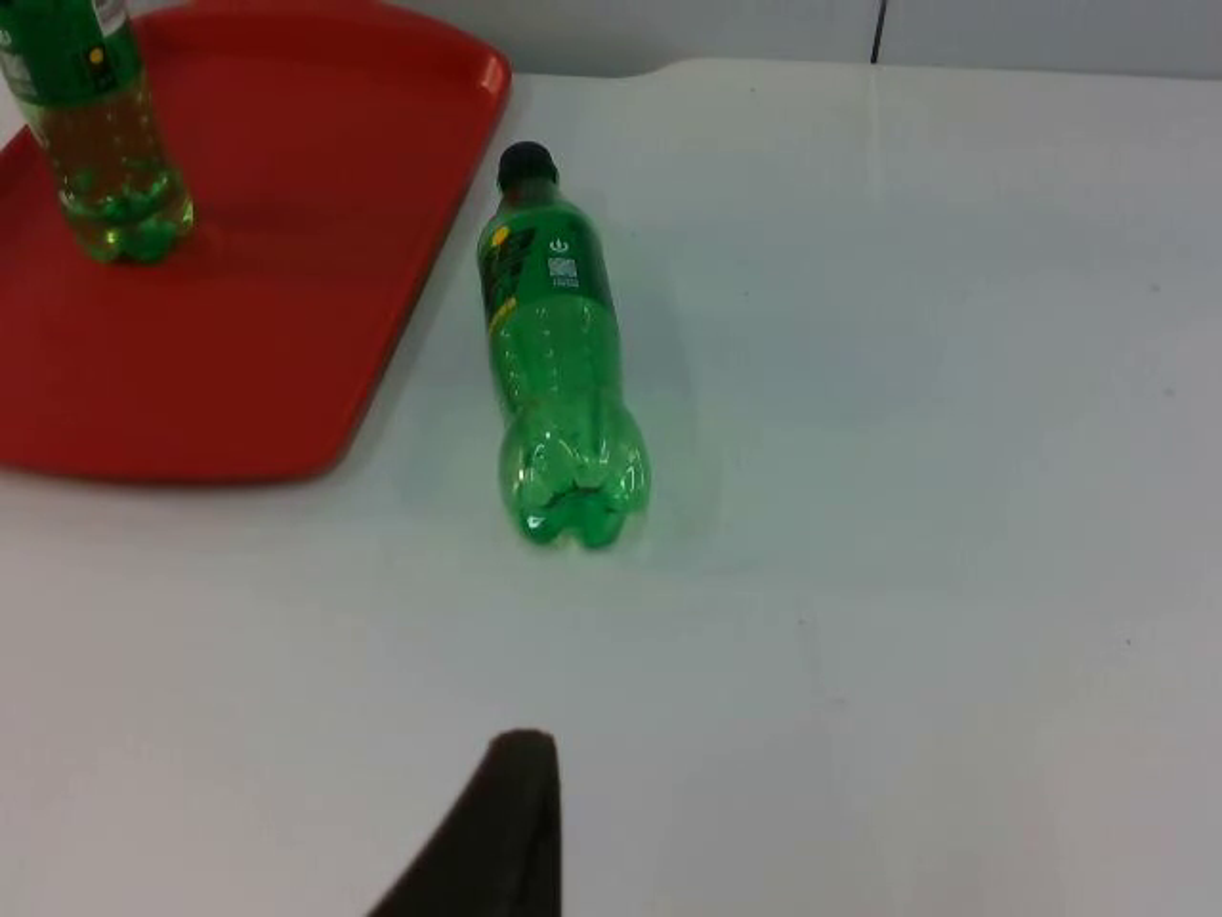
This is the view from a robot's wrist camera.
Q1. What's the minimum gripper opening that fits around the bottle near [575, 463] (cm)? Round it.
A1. Roughly 6 cm

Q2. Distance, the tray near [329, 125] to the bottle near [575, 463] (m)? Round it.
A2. Roughly 0.34 m

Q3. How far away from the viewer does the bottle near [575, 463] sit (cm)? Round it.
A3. Roughly 46 cm

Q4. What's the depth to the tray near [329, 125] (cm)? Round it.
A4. Roughly 69 cm

